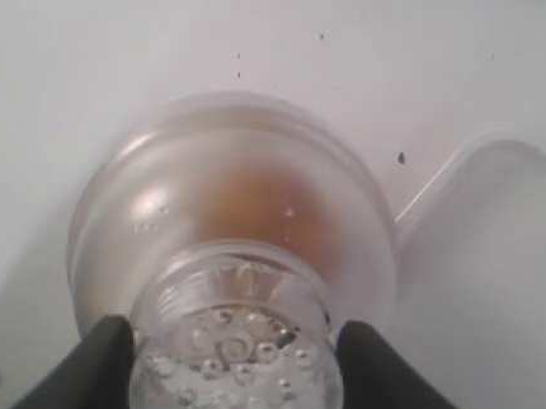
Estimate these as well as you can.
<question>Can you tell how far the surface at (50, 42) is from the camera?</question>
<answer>~36.6 cm</answer>
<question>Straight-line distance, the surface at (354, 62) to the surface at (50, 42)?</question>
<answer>~17.9 cm</answer>
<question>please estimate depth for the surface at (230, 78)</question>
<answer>~35.0 cm</answer>
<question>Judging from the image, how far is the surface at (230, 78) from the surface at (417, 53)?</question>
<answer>~10.0 cm</answer>
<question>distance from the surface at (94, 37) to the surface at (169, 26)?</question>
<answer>~4.5 cm</answer>
